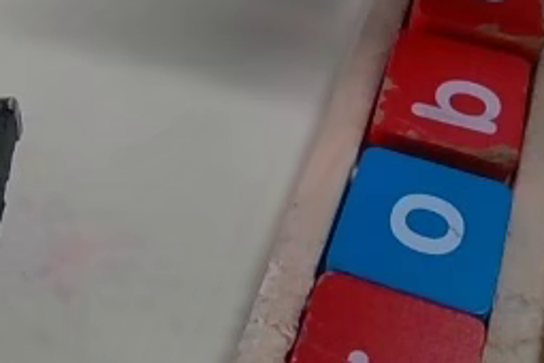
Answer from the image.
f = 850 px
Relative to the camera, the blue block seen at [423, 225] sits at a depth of 16 cm.
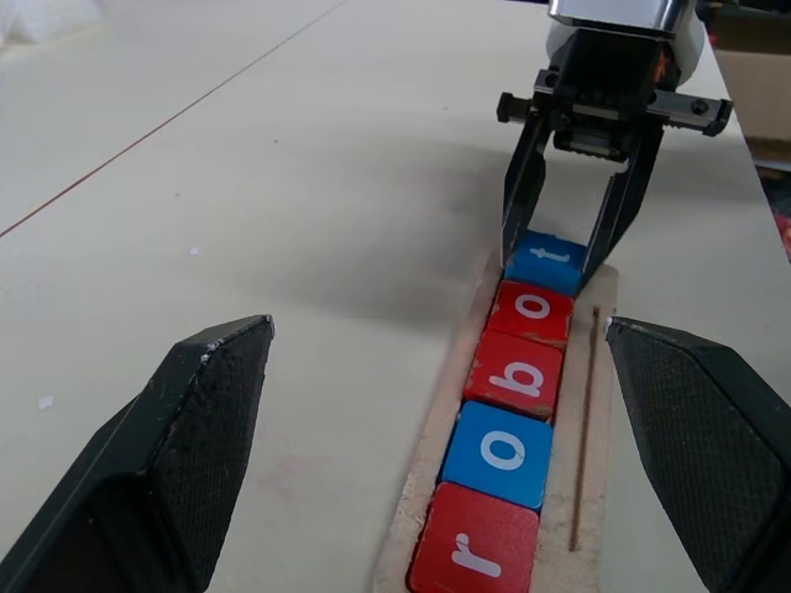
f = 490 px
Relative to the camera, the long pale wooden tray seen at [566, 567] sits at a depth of 14 cm.
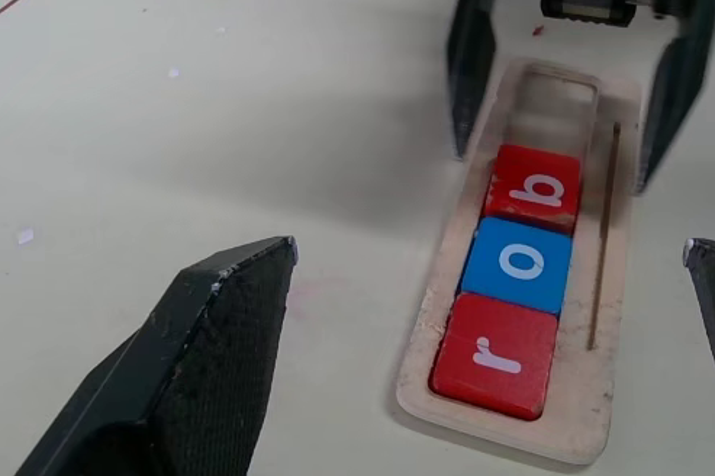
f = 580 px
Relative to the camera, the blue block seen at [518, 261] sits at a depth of 18 cm.
